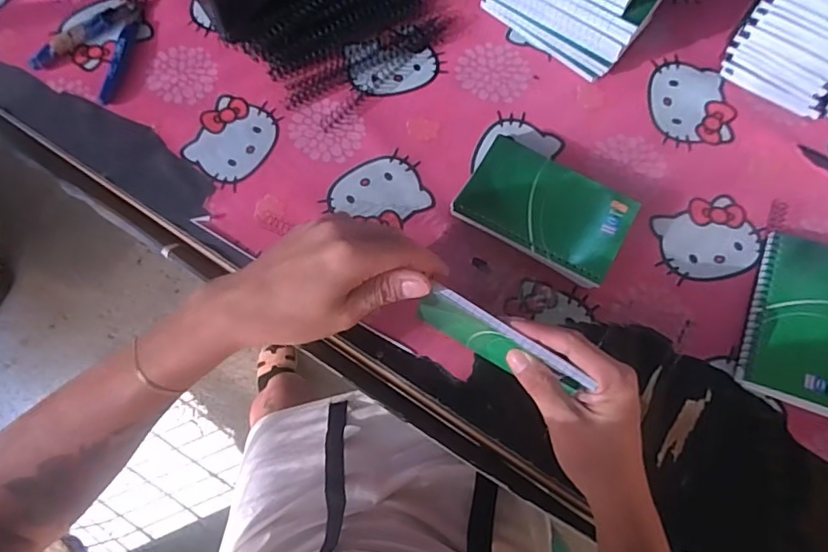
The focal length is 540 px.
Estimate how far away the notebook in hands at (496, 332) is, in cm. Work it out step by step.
Opposite edges: (430, 291), (595, 391)
Real size across the line of sight ≈ 13.8 cm
Size in pixels = √((595 − 430)² + (391 − 291)²) = 193 px
Distance = focal length × real size ÷ size in pixels = 540 × 13.8 ÷ 193 = 38.6 cm
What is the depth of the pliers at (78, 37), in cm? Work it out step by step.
Opposite edges: (142, 9), (98, 100)
Real size across the line of sight ≈ 9.3 cm
Size in pixels = √((142 − 98)² + (100 − 9)²) = 101 px
Distance = focal length × real size ÷ size in pixels = 540 × 9.3 ÷ 101 = 49.7 cm
